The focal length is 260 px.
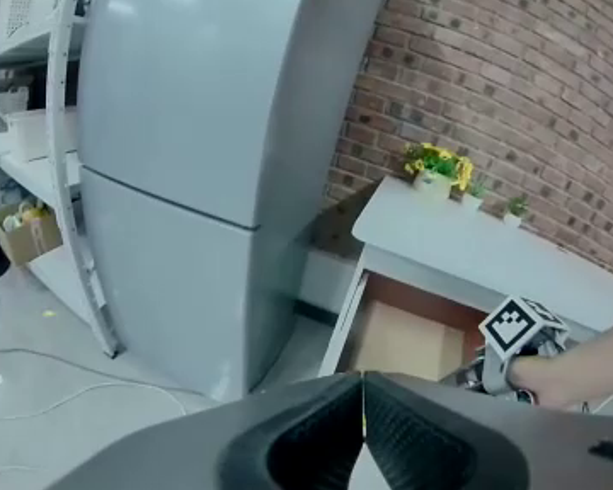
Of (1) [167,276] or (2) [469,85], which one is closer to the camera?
(1) [167,276]

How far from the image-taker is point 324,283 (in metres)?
1.116

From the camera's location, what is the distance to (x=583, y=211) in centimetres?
63.3

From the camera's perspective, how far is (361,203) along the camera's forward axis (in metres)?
0.950

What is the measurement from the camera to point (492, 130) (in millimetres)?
678

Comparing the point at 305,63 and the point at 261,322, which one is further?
the point at 261,322

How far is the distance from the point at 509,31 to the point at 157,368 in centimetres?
163.9

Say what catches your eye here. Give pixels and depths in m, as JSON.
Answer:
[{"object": "tall grey cabinet", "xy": [237, 72], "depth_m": 0.327}, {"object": "drawer", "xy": [399, 336], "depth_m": 0.522}, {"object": "brick wall", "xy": [561, 72], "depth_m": 0.501}]

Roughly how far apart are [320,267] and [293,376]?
17.91 inches

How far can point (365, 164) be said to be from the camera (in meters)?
0.885

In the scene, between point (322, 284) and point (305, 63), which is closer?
point (305, 63)

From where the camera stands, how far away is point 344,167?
0.916 meters

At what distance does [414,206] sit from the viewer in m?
0.598

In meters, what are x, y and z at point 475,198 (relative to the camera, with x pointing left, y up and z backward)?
(-0.546, 0.159, -0.716)

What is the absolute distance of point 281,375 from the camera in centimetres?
92.9

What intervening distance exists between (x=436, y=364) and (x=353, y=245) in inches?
24.35

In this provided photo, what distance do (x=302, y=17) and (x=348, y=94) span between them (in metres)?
0.470

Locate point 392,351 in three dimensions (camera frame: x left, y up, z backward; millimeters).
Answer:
(-178, -230, -503)
